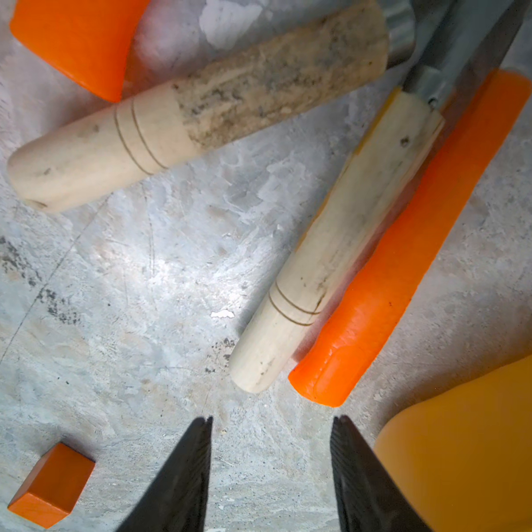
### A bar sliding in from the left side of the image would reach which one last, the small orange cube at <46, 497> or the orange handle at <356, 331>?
the orange handle

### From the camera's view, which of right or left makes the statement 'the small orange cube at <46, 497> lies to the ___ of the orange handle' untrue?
right

